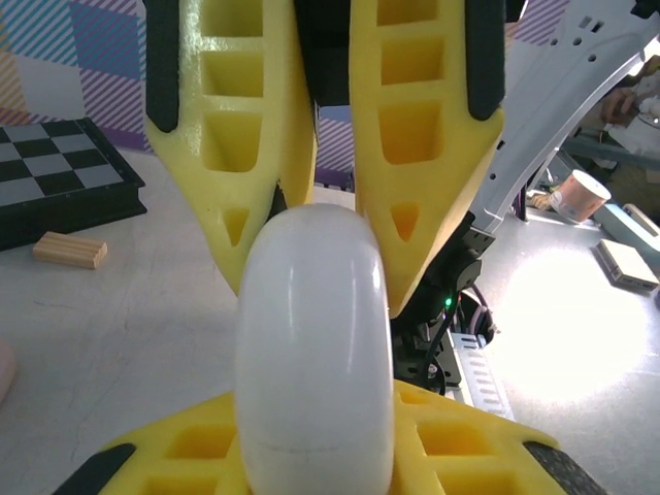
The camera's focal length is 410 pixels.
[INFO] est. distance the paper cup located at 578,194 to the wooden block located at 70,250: 75.8 cm
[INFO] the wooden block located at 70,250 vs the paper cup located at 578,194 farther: The paper cup
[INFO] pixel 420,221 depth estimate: 6.6 cm
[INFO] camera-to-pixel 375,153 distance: 6.7 cm
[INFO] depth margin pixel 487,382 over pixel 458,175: 35.5 cm
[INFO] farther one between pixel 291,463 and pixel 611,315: Pixel 611,315
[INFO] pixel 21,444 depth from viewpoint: 28.5 cm
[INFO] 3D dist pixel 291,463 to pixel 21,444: 33.9 cm
